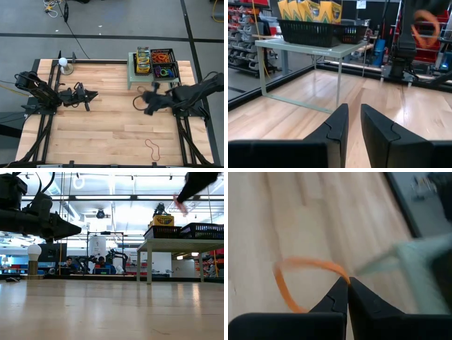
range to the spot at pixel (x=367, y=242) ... 40 centimeters
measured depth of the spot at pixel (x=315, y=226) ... 37 centimeters
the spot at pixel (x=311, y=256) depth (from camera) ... 34 centimeters
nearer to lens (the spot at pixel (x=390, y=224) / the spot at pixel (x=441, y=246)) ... the spot at pixel (x=441, y=246)
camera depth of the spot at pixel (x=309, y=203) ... 39 centimeters
